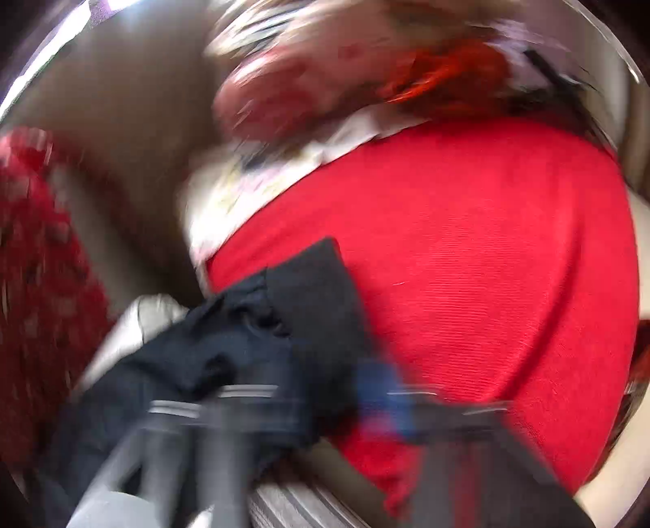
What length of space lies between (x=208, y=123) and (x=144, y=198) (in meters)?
0.196

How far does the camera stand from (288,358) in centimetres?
10.6

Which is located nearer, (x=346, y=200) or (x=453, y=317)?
(x=453, y=317)

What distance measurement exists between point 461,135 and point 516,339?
0.198m

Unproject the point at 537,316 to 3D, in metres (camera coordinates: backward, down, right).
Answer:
(-0.088, 0.019, 0.100)

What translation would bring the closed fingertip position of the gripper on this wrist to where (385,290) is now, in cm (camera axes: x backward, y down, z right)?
(-0.5, -3.0, 2.9)

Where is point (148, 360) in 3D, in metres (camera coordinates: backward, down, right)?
(-0.143, 0.061, -0.135)

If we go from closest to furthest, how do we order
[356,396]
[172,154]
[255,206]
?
[356,396]
[255,206]
[172,154]

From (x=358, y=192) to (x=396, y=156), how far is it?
5.9cm

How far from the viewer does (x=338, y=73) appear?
8.58 inches

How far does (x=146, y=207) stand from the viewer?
1.255 ft

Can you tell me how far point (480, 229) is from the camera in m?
0.131

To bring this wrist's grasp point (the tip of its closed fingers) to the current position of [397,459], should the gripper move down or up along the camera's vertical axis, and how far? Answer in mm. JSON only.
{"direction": "down", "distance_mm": 46}

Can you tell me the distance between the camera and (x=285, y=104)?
0.793 feet

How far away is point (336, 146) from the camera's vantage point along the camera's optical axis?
230 millimetres

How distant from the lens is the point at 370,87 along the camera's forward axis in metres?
0.230

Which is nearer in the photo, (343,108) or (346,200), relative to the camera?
(346,200)

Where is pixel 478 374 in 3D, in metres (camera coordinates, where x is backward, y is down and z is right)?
(-0.091, 0.043, 0.067)

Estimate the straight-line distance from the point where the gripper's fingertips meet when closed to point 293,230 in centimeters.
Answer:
9.5

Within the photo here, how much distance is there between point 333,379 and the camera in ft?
0.339

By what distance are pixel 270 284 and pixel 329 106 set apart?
25.0 centimetres

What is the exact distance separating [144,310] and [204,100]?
16.33 inches

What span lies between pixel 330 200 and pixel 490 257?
0.400 feet

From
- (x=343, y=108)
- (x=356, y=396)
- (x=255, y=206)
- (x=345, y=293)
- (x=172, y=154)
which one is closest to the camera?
(x=356, y=396)

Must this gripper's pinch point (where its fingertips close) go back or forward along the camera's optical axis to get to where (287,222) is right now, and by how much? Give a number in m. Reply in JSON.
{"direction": "forward", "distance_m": 0.062}

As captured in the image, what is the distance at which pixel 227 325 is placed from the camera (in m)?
0.129
